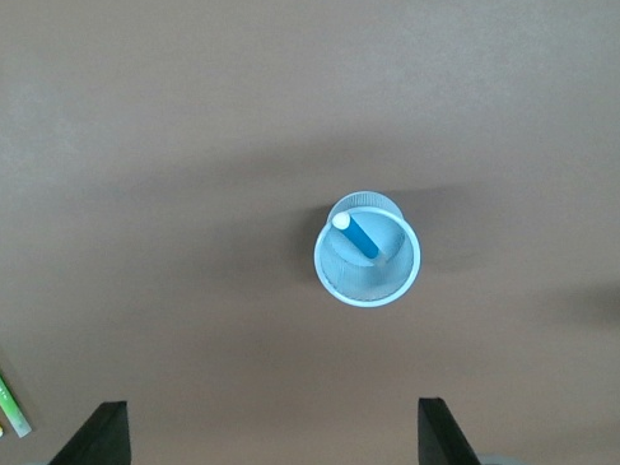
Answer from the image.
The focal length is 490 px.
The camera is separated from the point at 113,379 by 60.4 centimeters.
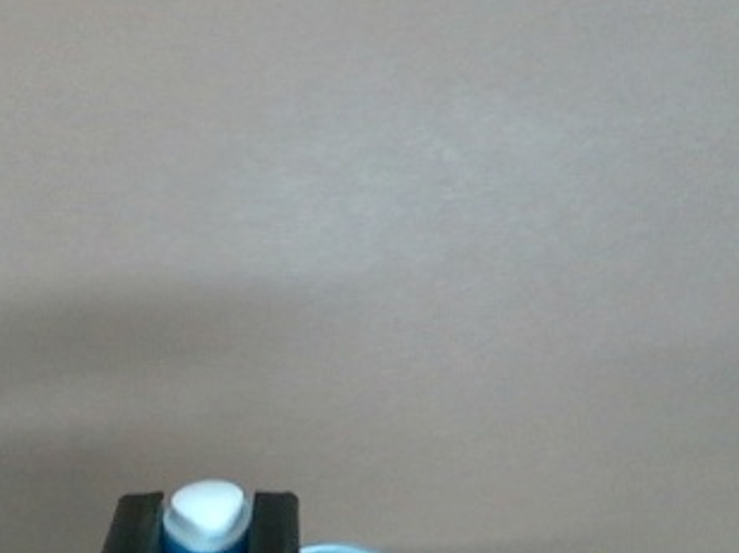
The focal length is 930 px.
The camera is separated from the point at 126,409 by 35.0 centimeters.
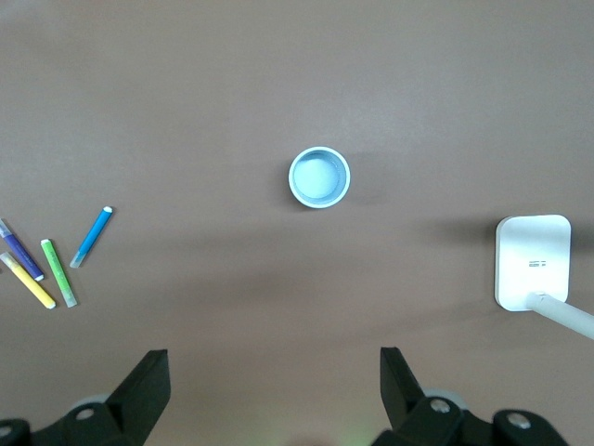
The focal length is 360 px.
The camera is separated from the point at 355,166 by 61.8 centimeters.
